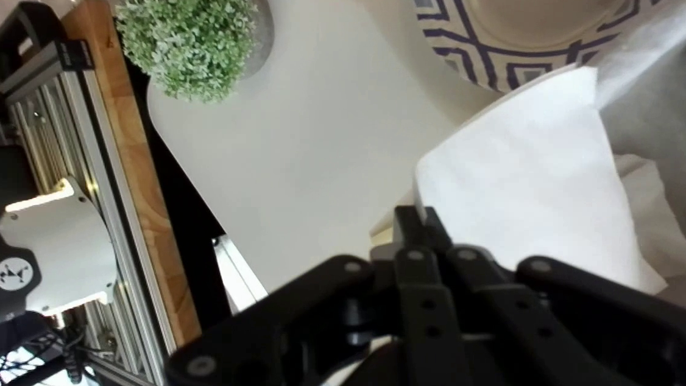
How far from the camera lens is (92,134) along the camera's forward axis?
56.0cm

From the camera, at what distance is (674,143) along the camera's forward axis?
244mm

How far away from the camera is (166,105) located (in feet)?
1.853

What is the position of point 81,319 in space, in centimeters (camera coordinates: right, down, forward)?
(-48.0, 23.2, 81.0)

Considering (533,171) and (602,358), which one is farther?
(533,171)

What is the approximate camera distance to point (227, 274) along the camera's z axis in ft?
2.205

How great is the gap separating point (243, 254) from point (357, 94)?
0.269 meters

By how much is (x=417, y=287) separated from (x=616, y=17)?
0.230 metres

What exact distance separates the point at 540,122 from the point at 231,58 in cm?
25.0

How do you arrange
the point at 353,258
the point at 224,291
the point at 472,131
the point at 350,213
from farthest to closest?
the point at 224,291
the point at 350,213
the point at 472,131
the point at 353,258

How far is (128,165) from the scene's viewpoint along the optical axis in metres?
0.571

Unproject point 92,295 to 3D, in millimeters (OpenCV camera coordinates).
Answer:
(-350, 143, 616)

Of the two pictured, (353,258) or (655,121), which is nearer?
(353,258)

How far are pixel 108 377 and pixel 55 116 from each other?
1.519ft

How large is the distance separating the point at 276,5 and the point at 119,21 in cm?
13.4

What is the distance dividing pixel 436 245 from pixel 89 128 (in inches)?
21.75

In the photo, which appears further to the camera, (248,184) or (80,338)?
(80,338)

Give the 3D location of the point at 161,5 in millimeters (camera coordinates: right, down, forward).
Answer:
(-137, -142, 334)

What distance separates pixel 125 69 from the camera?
1.889 ft

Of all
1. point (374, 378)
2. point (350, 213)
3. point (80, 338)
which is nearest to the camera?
point (374, 378)

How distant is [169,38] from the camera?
34.0 cm

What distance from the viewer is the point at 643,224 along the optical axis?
25.4cm

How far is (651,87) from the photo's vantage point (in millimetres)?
243
